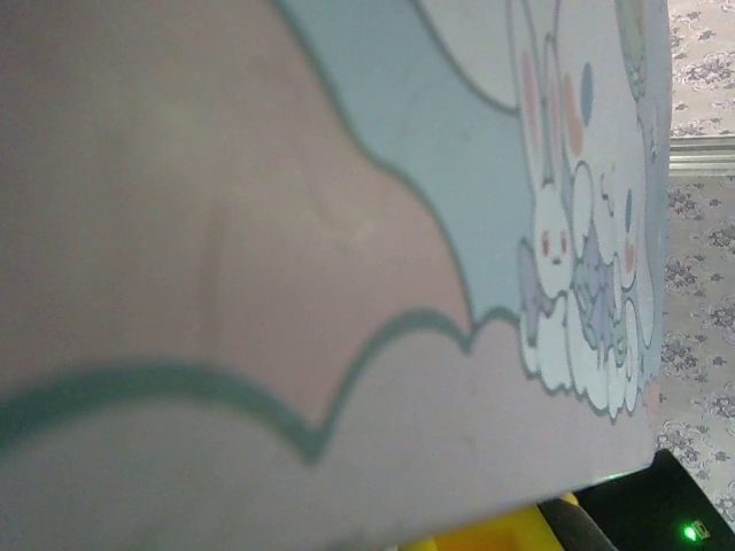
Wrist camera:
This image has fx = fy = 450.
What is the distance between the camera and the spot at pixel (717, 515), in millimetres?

198

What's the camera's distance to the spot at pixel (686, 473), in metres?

0.210

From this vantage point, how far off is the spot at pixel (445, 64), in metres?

0.061

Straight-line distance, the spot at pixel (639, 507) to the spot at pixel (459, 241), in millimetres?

221

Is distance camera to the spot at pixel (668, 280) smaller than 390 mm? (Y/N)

N

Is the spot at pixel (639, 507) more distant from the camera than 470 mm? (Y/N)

N

